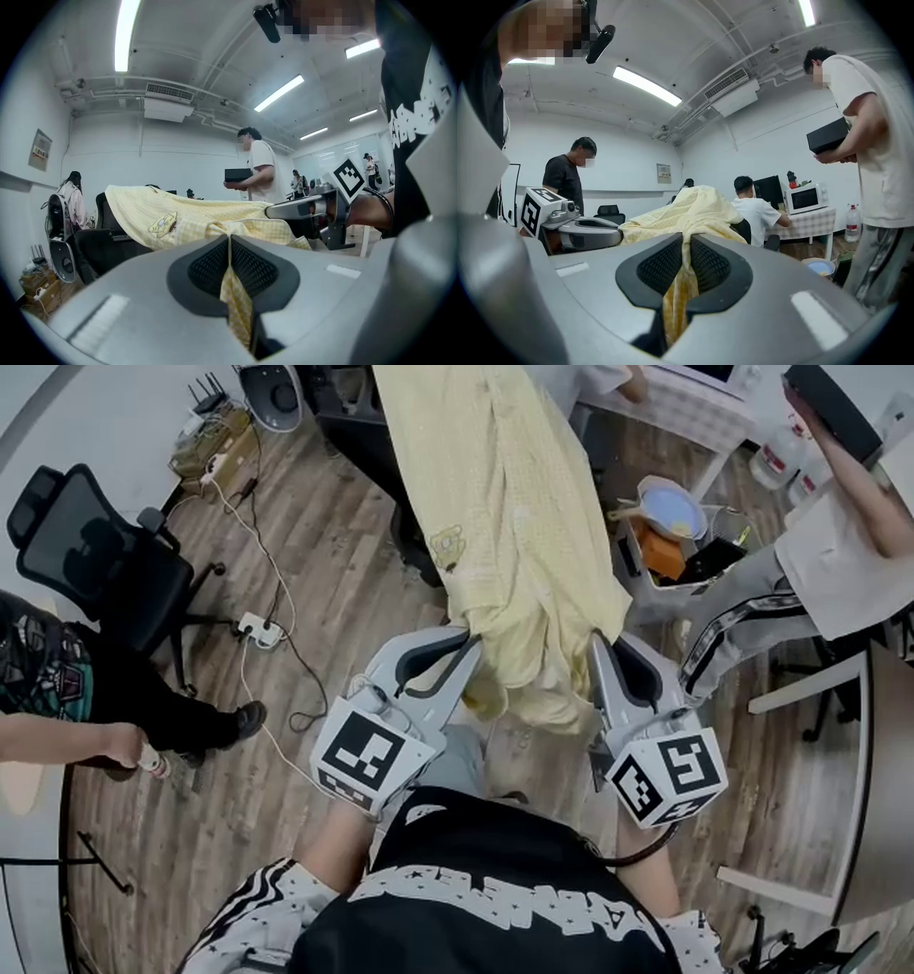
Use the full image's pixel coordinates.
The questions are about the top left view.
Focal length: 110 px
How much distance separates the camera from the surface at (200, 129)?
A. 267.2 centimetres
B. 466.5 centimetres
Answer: A.
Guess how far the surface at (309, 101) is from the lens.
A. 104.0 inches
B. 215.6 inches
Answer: A.
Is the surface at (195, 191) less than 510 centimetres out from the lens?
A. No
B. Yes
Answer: B.
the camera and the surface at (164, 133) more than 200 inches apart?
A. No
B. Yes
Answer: A.
